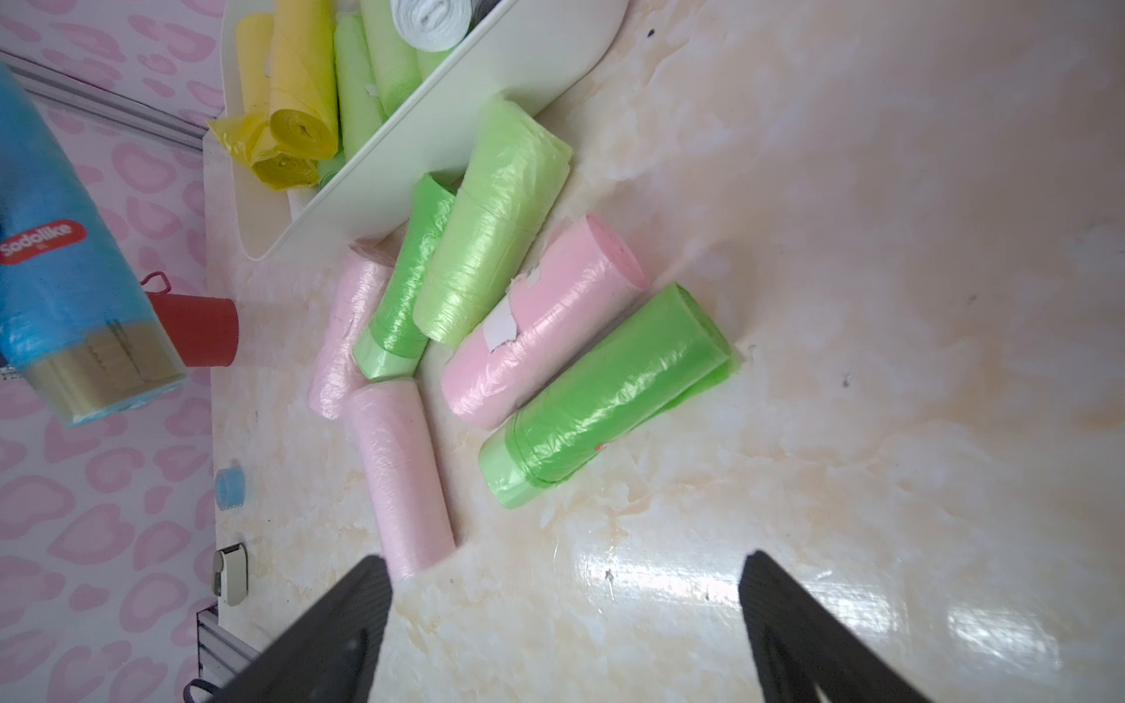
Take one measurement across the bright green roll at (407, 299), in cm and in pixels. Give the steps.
Real size: about 14.3 cm
Opposite edges: (377, 379), (449, 191)
Apparent size = sqrt((449 - 377)^2 + (379 - 191)^2) = 201 px
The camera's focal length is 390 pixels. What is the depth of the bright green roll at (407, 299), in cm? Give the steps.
Distance = focal length * real size / apparent size = 390 * 14.3 / 201 = 27.7 cm
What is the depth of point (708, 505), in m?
0.20
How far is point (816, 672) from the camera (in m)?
0.07
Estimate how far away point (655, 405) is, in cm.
18.6
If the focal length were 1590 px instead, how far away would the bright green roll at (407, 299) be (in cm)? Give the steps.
Distance = focal length * real size / apparent size = 1590 * 14.3 / 201 = 113.1 cm
